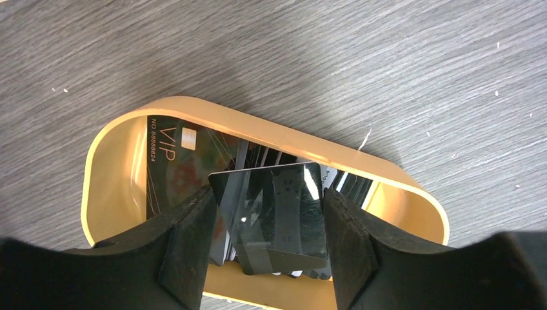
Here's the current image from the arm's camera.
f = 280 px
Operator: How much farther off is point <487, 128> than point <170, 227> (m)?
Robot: 0.082 metres, approximately.
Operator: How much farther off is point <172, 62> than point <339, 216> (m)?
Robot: 0.040 metres, approximately.
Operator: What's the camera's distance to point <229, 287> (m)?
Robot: It's roughly 0.167 metres from the lens.
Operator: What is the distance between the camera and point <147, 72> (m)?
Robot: About 0.154 metres.
